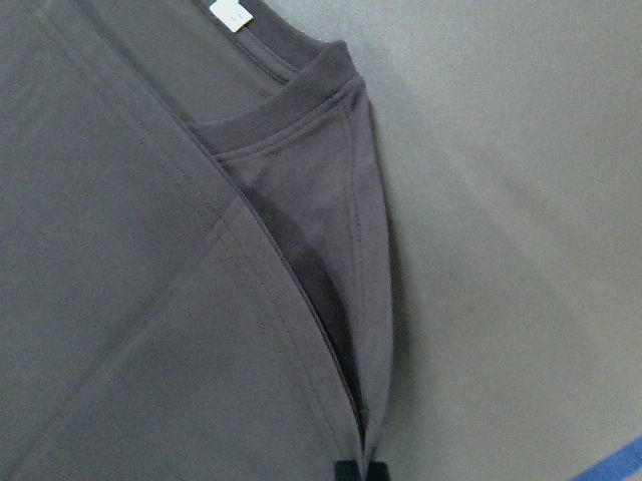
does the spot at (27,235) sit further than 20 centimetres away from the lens yes
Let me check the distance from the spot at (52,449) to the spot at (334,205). roughly 18.8 centimetres
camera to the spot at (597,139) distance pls roughly 18.8 centimetres
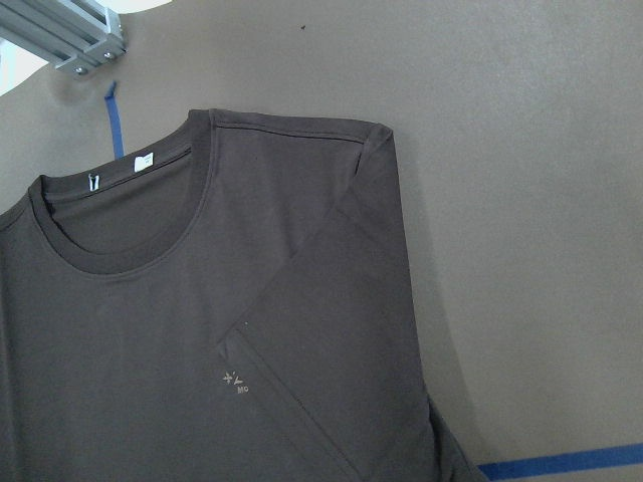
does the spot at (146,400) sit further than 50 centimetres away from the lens no
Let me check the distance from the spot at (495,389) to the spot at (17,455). roughly 39.9 centimetres
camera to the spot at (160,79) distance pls roughly 39.5 centimetres
